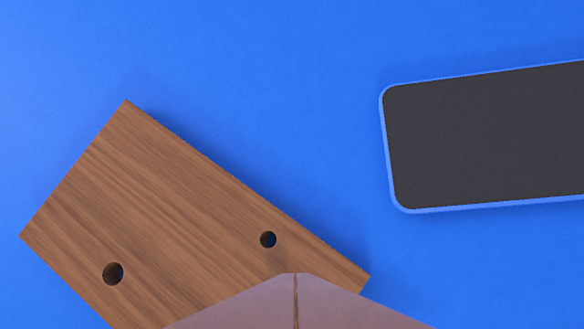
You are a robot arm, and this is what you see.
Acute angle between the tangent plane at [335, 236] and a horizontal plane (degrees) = 0
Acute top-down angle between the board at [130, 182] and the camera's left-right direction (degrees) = 36
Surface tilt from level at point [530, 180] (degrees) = 0
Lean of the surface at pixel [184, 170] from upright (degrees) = 90
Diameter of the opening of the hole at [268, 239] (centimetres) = 0.9
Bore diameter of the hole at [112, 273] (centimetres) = 1.3
